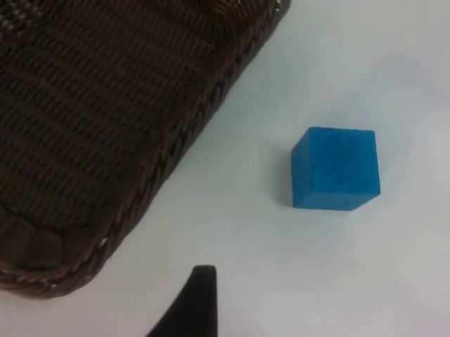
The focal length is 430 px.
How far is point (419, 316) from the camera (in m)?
0.32
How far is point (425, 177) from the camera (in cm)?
36.1
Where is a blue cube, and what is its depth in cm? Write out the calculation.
Location: (336, 168)
Opposite edges: (291, 168), (377, 168)
Apparent size = 377 - 291 = 86 px
Actual size ≈ 6.6 cm
Distance from the camera = focal length · actual size / apparent size = 430 · 6.6 / 86 = 33.0 cm
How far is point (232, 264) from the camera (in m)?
0.32
